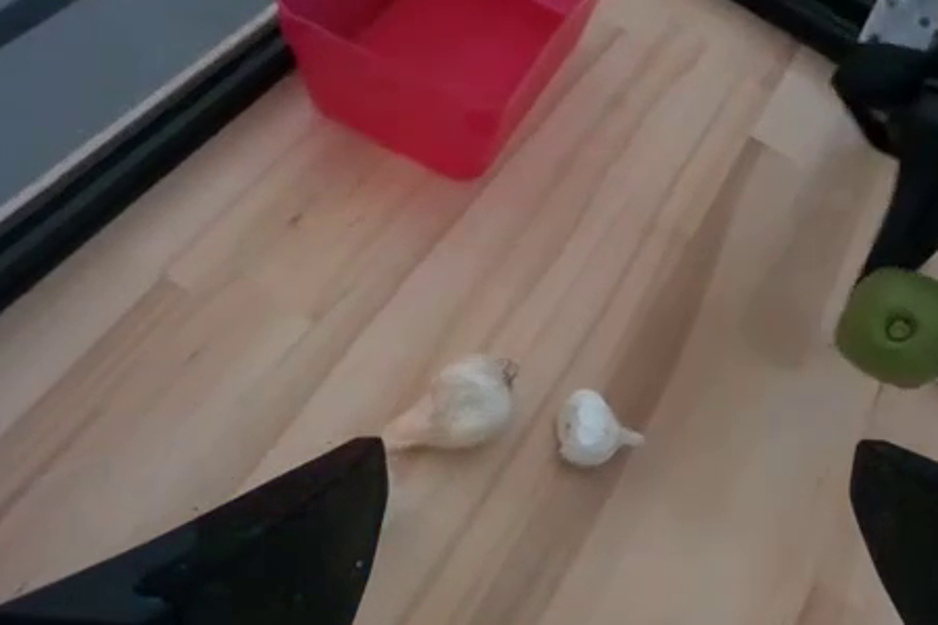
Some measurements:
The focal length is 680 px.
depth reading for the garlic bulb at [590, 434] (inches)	12.2
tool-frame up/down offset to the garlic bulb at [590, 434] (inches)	down by 3.2
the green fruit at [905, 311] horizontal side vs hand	right
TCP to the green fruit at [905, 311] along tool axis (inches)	5.3
